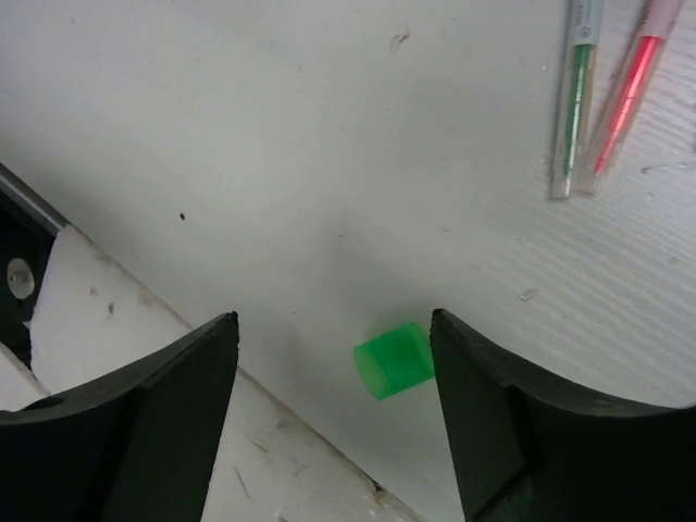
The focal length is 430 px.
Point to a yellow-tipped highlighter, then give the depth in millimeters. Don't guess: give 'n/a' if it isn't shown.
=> n/a
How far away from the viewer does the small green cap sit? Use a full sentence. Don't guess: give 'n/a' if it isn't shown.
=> Relative to the camera, the small green cap sits at a depth of 183 mm.
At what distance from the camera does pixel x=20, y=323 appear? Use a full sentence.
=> Seen from the camera, pixel x=20, y=323 lies at a depth of 319 mm.
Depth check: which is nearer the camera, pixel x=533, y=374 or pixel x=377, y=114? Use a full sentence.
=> Weighing pixel x=533, y=374 against pixel x=377, y=114 for camera distance, the nearer is pixel x=533, y=374.
